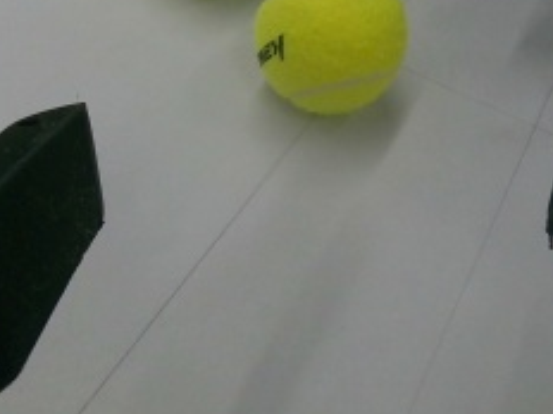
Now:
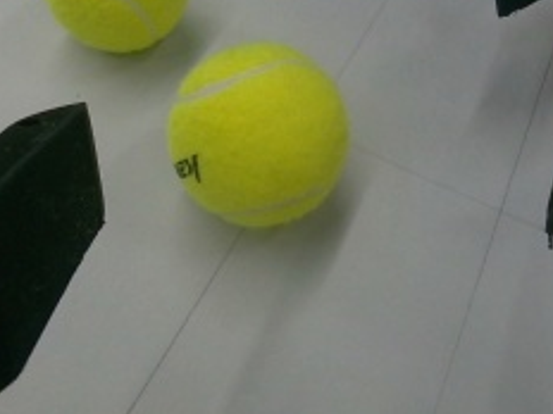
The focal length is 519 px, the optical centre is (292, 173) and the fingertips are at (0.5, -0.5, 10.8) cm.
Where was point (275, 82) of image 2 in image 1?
out of view
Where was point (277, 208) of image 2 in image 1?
[347, 85]
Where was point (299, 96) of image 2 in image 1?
out of view
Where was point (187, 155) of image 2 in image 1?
[274, 37]
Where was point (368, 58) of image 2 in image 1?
[420, 4]
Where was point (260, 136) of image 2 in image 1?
[338, 16]
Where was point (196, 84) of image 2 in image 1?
out of view
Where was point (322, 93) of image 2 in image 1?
out of view
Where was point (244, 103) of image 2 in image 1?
out of view
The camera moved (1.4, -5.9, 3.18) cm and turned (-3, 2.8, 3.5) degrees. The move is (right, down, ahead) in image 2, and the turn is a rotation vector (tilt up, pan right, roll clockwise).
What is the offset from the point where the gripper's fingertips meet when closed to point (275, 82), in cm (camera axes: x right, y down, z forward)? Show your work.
In image 1: out of view, so can't triangulate
Estimated depth: about 16.8 cm
Right of the camera = (x - centre x) * depth / focal length = (275 - 292) * 16.8 / 519 = -0.6 cm
Down from the camera = (y - centre y) * depth / focal length = (82 - 173) * 16.8 / 519 = -2.9 cm
From the fingertips = (right, down, depth) - fingertips = (-0.6, -2.9, 16.8) - (0.5, -0.5, 10.8) = (-1.1, -2.4, 6.0) cm
If I closed now, would that point be between the fingertips? no
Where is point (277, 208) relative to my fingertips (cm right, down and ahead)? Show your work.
In image 1: (347, 85)
Lens distortion: small
Without the rotation = (347, 85) rotated by (3, -2.8, -3.5) degrees = (316, 55)
Disparity in y = 55 - 208 = -153 px
Pixels from centre = 55 - 173 = -118 px
Depth = (focal length * move down - pixels from centre * move ahead) / disparity = (519 * (-5.9) - (-118) * 3.18) / (-153) = (-3062.1 - (-375.24)) / (-153) = -2686.86 / (-153) = 17.6 cm
Right of the camera = (x - centre x) * depth / focal length = (277 - 292) * 17.6 / 519 = -0.5 cm
Down from the camera = (y - centre y) * depth / focal length = (208 - 173) * 17.6 / 519 = 1.2 cm
From the fingertips = (right, down, depth) - fingertips = (-0.5, 1.2, 17.6) - (0.5, -0.5, 10.8) = (-1.0, 1.7, 6.8) cm
If I closed now, would that point be between the fingertips? no
